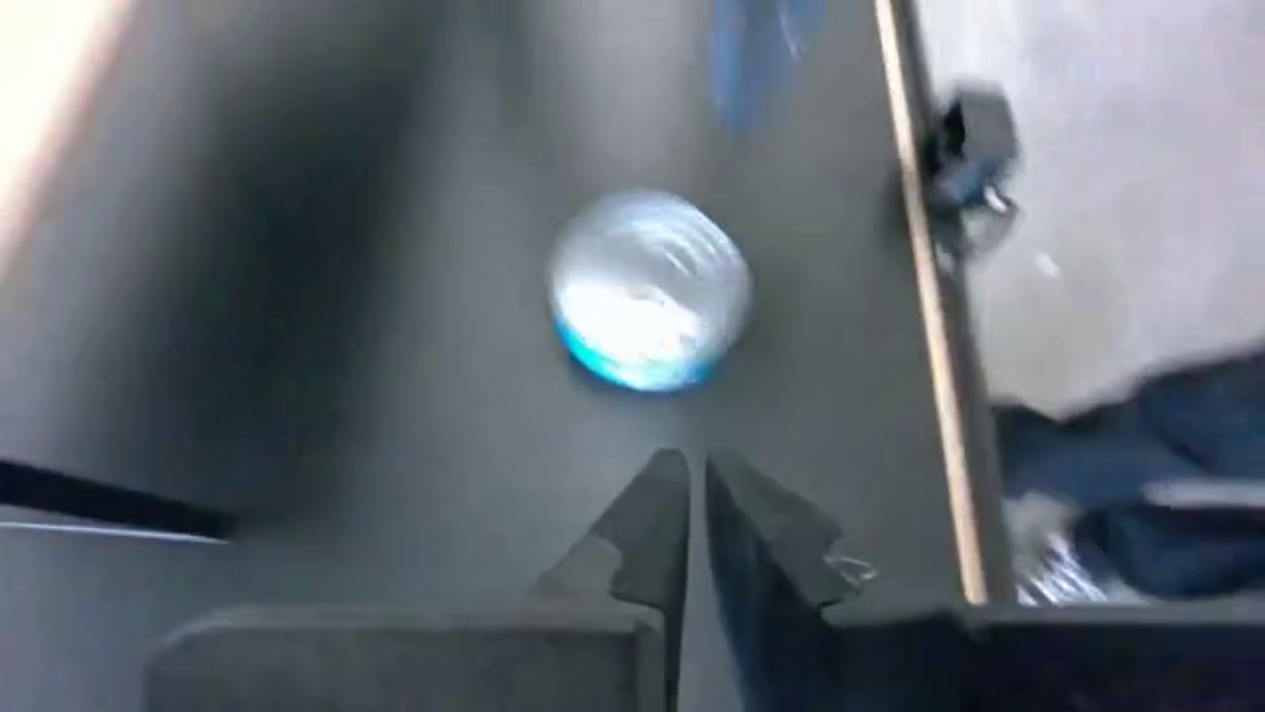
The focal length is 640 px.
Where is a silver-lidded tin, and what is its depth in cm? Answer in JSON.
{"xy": [653, 277], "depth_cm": 30.7}
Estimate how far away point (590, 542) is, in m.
0.071
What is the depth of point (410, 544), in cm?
28.0
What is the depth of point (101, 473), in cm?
27.8
